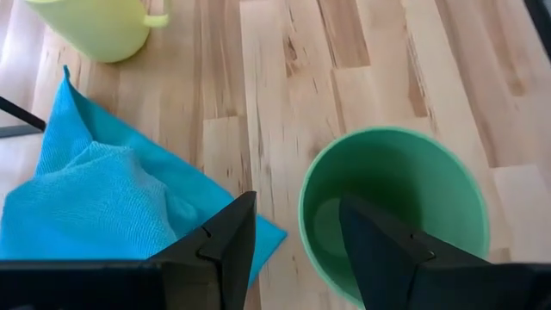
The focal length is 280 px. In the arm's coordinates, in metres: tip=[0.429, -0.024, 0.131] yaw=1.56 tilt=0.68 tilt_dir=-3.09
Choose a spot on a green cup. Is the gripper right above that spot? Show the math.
Green cup: pixel (383, 164)
Where the gripper would land: (297, 231)
Gap right in the picture ~ 0.051 m
Gap up in the picture ~ 0.034 m
Picture right, in the arm's axes = (cos(yaw), sin(yaw)) = (cos(1.56), sin(1.56)) = (0.011, 1.000)
Picture up, in the arm's axes = (-sin(yaw), cos(yaw)) = (-1.000, 0.011)
Move = gap right * picture right + gap up * picture up = 0.051 * (0.011, 1.000) + 0.034 * (-1.000, 0.011) = (-0.033, 0.051) m
Target = tip + move = (0.429, -0.024) + (-0.033, 0.051) = (0.396, 0.027) m
Distance to move = sqrt((-0.033)**2 + 0.051**2) = 0.061 m
Lined up (within 0.02 m)? 0.061 >= 0.02, so no
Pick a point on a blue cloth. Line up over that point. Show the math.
Blue cloth: pixel (115, 198)
Where the gripper would land: (297, 231)
Gap right in the picture ~ -0.129 m
Gap up in the picture ~ 0.019 m
Picture right, in the arm's axes = (cos(yaw), sin(yaw)) = (cos(1.56), sin(1.56)) = (0.011, 1.000)
Picture up, in the arm's axes = (-sin(yaw), cos(yaw)) = (-1.000, 0.011)
Move = gap right * picture right + gap up * picture up = -0.129 * (0.011, 1.000) + 0.019 * (-1.000, 0.011) = (-0.020, -0.129) m
Target = tip + move = (0.429, -0.024) + (-0.020, -0.129) = (0.409, -0.153) m
Distance to move = sqrt((-0.020)**2 + (-0.129)**2) = 0.131 m
Lined up to begin with (within 0.02 m)? 0.131 >= 0.02, so no
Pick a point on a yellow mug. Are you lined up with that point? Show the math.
Yellow mug: pixel (104, 26)
Where the gripper would land: (297, 231)
Gap right in the picture ~ -0.171 m
Gap up in the picture ~ 0.176 m
Picture right, in the arm's axes = (cos(yaw), sin(yaw)) = (cos(1.56), sin(1.56)) = (0.011, 1.000)
Picture up, in the arm's axes = (-sin(yaw), cos(yaw)) = (-1.000, 0.011)
Move = gap right * picture right + gap up * picture up = -0.171 * (0.011, 1.000) + 0.176 * (-1.000, 0.011) = (-0.178, -0.169) m
Target = tip + move = (0.429, -0.024) + (-0.178, -0.169) = (0.251, -0.193) m
Distance to move = sqrt((-0.178)**2 + (-0.169)**2) = 0.245 m
Lined up (within 0.02 m)? 0.245 >= 0.02, so no
